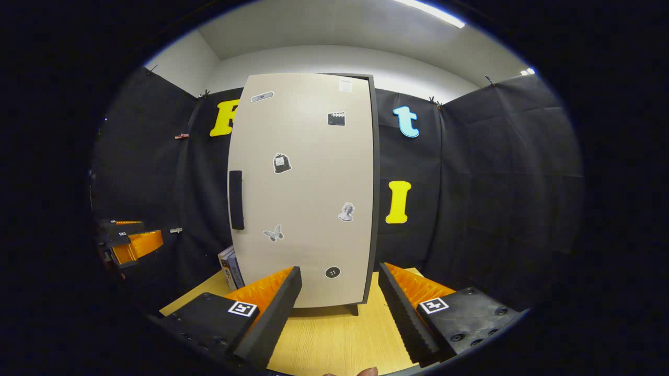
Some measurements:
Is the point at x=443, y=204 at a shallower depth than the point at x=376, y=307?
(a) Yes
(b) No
(b) No
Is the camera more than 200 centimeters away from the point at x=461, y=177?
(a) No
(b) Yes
(a) No
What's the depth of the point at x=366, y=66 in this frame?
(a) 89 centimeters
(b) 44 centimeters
(a) 89 centimeters
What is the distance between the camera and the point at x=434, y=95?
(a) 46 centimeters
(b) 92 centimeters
(b) 92 centimeters
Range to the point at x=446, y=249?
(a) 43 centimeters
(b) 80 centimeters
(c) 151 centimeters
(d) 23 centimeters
(b) 80 centimeters
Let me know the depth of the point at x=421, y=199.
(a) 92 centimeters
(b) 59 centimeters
(a) 92 centimeters
